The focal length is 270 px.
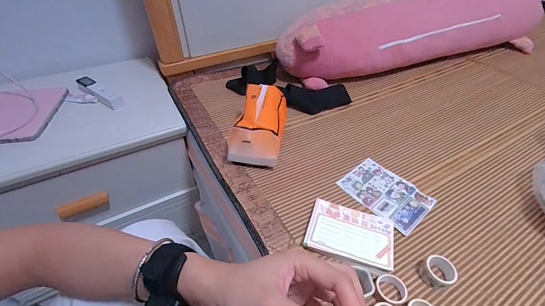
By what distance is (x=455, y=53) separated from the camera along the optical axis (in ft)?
2.73

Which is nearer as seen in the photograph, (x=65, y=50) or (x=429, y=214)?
(x=429, y=214)

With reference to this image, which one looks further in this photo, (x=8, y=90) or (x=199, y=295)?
(x=8, y=90)

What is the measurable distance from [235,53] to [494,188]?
0.67 m

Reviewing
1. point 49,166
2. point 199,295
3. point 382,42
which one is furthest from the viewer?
point 382,42

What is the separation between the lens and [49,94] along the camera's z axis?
63.5cm

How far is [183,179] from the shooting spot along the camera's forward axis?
69.5 cm

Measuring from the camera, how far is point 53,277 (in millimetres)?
273

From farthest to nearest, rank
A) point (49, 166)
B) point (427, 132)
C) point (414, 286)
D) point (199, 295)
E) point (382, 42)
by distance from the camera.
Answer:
point (382, 42) > point (427, 132) > point (49, 166) > point (414, 286) > point (199, 295)

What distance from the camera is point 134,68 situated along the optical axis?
2.610 ft

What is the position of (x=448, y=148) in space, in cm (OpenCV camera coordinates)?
(36.9, -1.0, 56.5)

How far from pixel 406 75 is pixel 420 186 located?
412 mm

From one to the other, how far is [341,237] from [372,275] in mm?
62

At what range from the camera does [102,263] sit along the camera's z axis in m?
0.27

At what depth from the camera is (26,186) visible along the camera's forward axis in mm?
510

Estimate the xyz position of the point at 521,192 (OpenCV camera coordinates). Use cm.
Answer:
(44.1, 7.0, 47.8)

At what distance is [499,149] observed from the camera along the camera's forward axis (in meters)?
0.56

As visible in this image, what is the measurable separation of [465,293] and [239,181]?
35.9 centimetres

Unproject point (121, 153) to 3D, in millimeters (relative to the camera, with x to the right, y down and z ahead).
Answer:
(-311, 1, 556)

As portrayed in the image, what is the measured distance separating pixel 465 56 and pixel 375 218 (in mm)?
742

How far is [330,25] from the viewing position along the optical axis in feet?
2.26

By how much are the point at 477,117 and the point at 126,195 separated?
843mm

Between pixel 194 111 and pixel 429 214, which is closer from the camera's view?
pixel 429 214
